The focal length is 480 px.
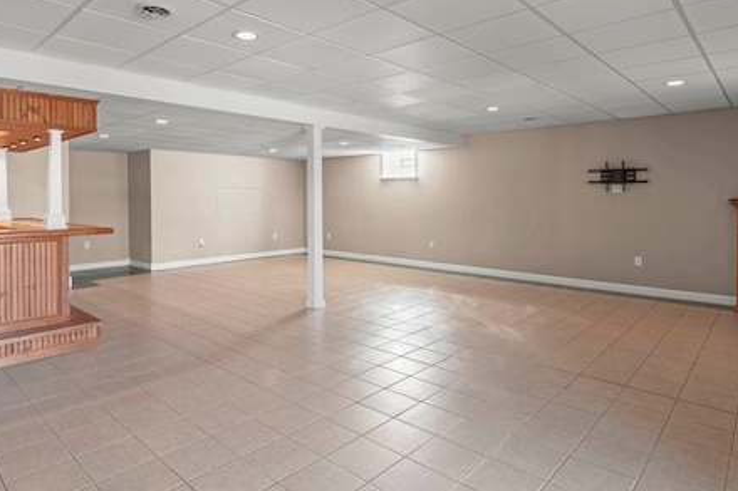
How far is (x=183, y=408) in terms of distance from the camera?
3.28 metres

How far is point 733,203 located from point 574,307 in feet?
7.63

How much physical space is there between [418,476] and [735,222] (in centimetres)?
604

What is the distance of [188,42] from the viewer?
3240 mm

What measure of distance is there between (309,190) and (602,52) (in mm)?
3668

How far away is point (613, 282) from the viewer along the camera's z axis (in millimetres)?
7445

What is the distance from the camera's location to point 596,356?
4.50 m

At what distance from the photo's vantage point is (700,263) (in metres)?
6.69

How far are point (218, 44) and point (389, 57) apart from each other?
1329 mm

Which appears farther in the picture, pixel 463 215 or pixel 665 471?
pixel 463 215

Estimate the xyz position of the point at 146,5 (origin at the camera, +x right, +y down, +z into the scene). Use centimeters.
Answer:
(-131, -141, 260)

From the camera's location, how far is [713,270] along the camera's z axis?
6.61m

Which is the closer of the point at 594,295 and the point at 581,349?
the point at 581,349

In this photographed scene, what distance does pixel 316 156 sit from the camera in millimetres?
5986

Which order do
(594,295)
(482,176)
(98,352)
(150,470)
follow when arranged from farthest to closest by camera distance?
1. (482,176)
2. (594,295)
3. (98,352)
4. (150,470)

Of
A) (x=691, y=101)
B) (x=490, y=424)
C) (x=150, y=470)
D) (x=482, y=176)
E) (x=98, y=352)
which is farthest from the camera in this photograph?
(x=482, y=176)

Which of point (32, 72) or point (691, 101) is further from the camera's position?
point (691, 101)

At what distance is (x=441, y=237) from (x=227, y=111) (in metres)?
5.49

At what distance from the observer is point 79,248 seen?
9.15m

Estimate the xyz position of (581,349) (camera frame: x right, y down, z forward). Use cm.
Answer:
(196, 95, 468)

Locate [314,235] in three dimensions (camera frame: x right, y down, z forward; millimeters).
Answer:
(-718, -147, 6098)

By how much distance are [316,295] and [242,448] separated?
3.48 meters

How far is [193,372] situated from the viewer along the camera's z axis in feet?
12.9
